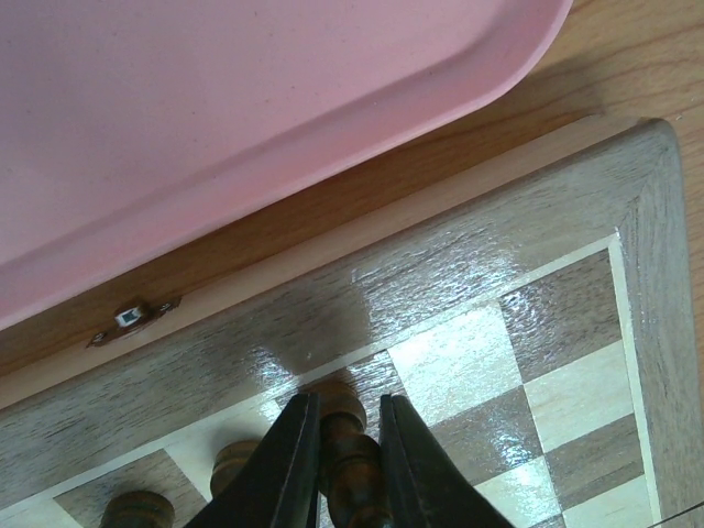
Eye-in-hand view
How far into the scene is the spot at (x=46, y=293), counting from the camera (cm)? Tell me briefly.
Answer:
The spot at (x=46, y=293) is at a depth of 9.8 centimeters.
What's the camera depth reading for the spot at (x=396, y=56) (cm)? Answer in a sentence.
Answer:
The distance between the lens and the spot at (x=396, y=56) is 10.3 centimeters.
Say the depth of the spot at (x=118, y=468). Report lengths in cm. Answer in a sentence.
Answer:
The distance between the camera and the spot at (x=118, y=468) comes out to 10.7 centimeters.
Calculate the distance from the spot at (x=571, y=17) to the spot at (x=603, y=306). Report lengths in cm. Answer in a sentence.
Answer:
The 3D distance between the spot at (x=571, y=17) and the spot at (x=603, y=306) comes to 7.5 centimeters.
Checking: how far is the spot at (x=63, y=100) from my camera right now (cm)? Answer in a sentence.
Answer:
The spot at (x=63, y=100) appears at a camera distance of 9.5 centimeters.
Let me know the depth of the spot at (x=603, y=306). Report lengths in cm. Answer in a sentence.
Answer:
The range from the camera to the spot at (x=603, y=306) is 11.4 centimeters.
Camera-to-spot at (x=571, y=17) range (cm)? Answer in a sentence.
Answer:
The camera sees the spot at (x=571, y=17) at a depth of 10.9 centimeters.
